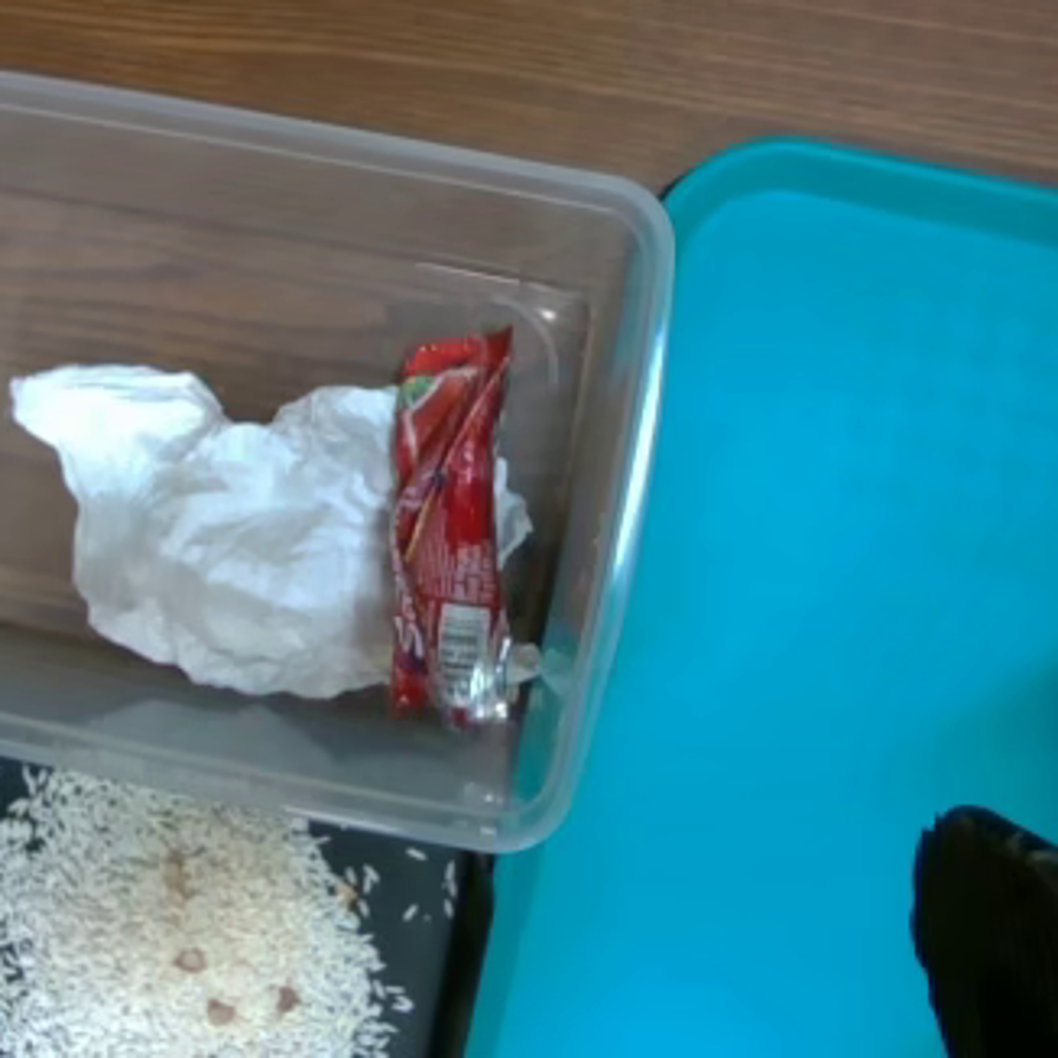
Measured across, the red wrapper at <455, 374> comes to 3 centimeters.
